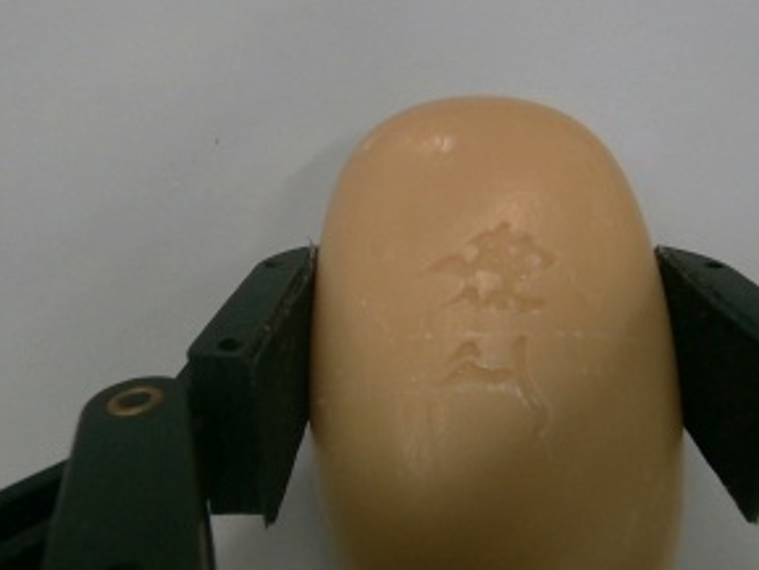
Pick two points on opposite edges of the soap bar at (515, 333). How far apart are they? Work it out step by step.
Actual size ≈ 5.4 cm
Endpoints: (313, 333), (668, 333)
Size in pixels = 668 - 313 = 355 px
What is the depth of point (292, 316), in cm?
8.1
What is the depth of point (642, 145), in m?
0.133
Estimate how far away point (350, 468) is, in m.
0.077
